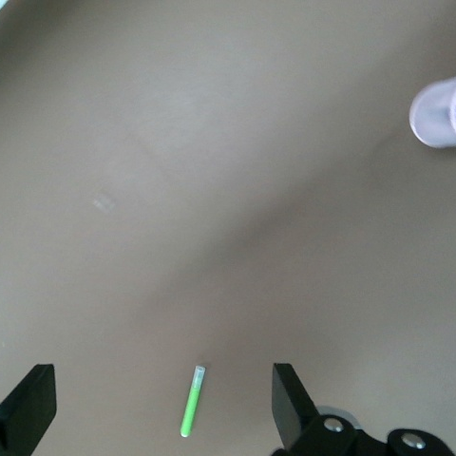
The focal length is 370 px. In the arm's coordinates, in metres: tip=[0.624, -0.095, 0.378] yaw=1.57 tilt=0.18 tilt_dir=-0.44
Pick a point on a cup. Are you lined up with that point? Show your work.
Cup: at (453, 112)
Where the gripper would land: (201, 208)
Gap right in the image ≈ 0.291 m
Gap up in the image ≈ 0.124 m
Image right, in the arm's axes = (cos(yaw), sin(yaw)) = (cos(1.57), sin(1.57)) = (0.001, 1.000)
Image up, in the arm's axes = (-sin(yaw), cos(yaw)) = (-1.000, 0.001)
Move = gap right × image right + gap up × image up = 0.291 × (0.001, 1.000) + 0.124 × (-1.000, 0.001) = (-0.124, 0.291) m
Goal = tip + move = (0.624, -0.095) + (-0.124, 0.291) = (0.500, 0.196) m
Length of the move = √((-0.124)² + 0.291²) = 0.316 m
Lined up (within 0.02 m)? 0.316 ≥ 0.02, so no
